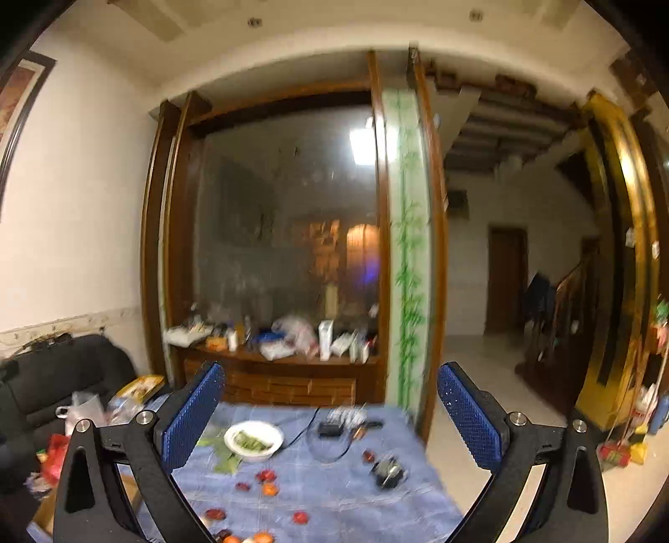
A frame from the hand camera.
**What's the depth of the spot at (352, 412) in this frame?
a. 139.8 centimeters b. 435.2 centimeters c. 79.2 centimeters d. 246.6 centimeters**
c. 79.2 centimeters

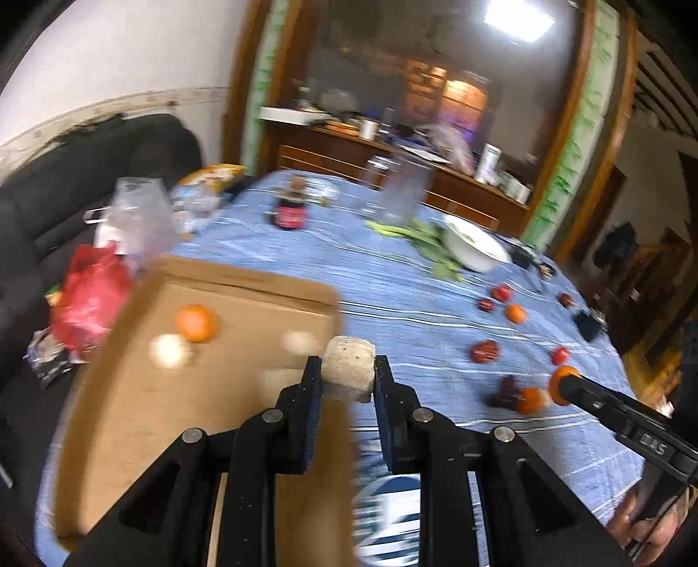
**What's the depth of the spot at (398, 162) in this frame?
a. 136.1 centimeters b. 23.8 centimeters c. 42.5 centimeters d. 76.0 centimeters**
c. 42.5 centimeters

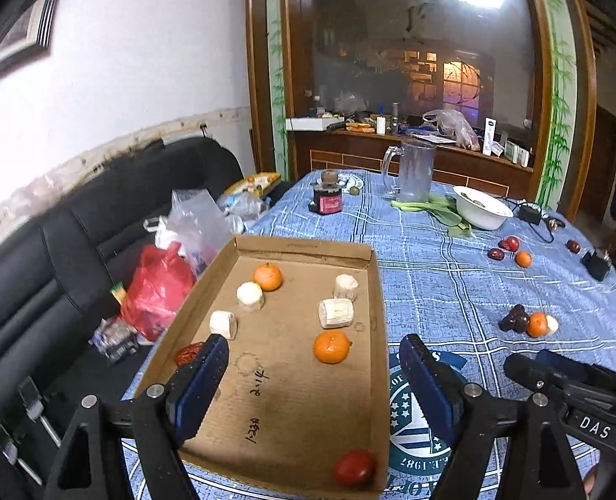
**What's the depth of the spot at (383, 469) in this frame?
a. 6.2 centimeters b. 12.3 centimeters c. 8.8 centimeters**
b. 12.3 centimeters

